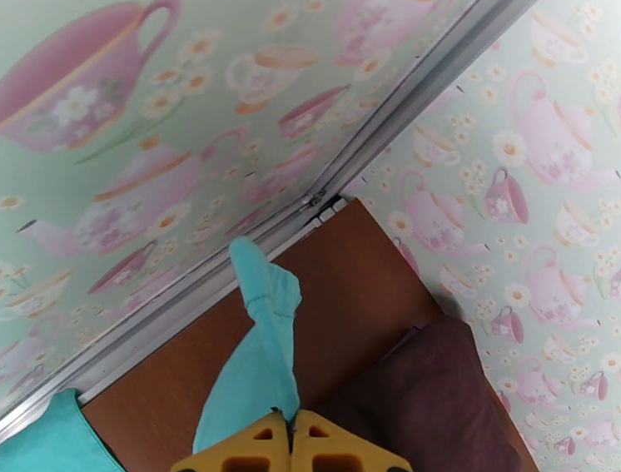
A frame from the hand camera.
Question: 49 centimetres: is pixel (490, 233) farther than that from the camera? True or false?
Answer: False

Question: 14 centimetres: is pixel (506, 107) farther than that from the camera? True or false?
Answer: True

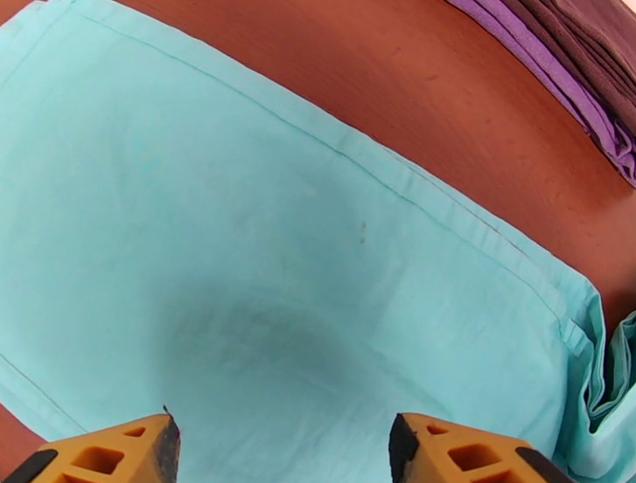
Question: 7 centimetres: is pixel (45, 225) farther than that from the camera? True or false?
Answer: True

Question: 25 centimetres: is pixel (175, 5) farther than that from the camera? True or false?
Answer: False

